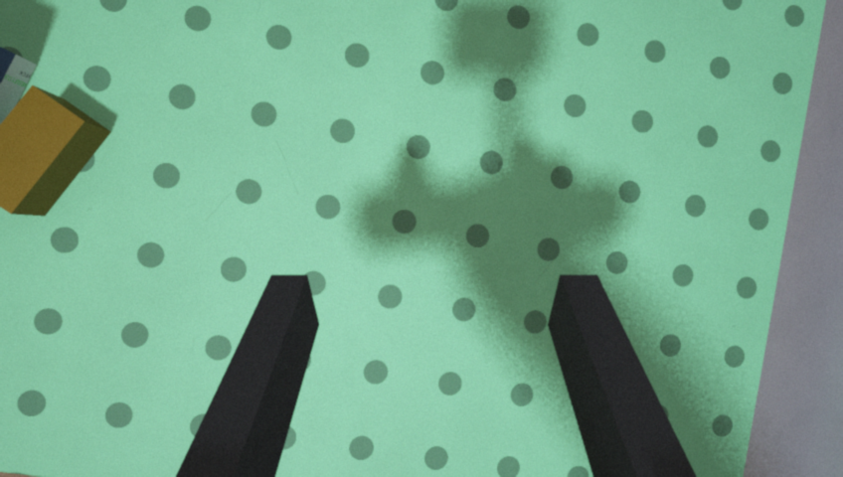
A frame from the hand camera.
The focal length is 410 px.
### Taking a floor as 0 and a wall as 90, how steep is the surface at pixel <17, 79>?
90°

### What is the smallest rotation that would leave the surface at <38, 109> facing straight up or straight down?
0°

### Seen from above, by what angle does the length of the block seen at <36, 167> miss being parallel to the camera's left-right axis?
54°

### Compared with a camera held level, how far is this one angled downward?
84°

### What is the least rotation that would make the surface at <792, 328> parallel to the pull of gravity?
0°

